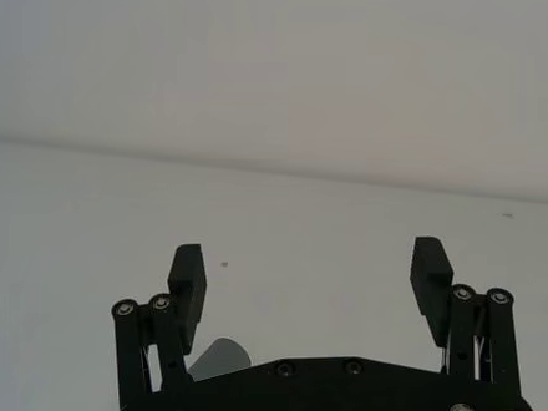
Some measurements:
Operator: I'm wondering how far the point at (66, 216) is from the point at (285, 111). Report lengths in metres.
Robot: 0.247 m
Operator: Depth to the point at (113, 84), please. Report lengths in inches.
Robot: 21.3 in
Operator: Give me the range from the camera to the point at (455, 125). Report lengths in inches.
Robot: 19.8 in
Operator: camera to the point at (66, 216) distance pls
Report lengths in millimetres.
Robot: 492 mm
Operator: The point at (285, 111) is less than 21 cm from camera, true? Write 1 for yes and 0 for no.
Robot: 0
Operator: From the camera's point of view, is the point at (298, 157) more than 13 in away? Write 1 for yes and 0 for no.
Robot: 1
